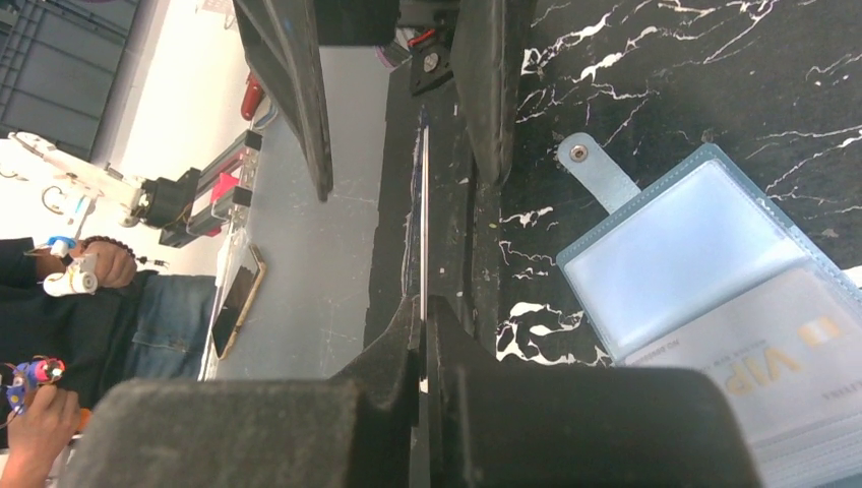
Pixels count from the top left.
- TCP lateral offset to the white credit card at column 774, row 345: right by 14.1 cm
